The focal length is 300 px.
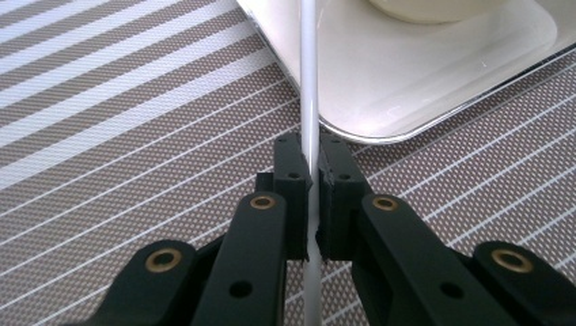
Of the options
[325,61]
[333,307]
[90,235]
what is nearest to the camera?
[333,307]

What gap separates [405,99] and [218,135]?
0.089m

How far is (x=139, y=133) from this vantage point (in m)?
0.141

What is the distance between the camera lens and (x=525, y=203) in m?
0.121

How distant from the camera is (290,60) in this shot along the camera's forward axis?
0.148 metres

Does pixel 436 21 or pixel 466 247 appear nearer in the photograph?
pixel 466 247

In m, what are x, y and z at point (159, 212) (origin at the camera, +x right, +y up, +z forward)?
(-0.055, -0.021, 0.127)

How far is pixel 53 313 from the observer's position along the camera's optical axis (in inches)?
4.52

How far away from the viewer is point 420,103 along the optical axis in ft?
0.448

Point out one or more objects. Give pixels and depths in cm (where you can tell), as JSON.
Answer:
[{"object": "white plate", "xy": [435, 82], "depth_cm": 14.0}, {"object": "thin white stick", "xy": [310, 82]}, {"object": "striped mat", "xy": [122, 102], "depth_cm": 14.8}]

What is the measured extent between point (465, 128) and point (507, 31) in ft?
0.201

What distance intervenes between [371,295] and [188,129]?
10.8 centimetres

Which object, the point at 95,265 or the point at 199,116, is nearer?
the point at 95,265

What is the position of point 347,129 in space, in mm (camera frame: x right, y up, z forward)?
(27, 15, 134)

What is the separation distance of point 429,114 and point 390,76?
0.088ft

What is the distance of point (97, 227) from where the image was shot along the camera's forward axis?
126 millimetres

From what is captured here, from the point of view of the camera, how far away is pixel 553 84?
14.0 centimetres

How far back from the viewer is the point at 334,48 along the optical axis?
0.492 feet
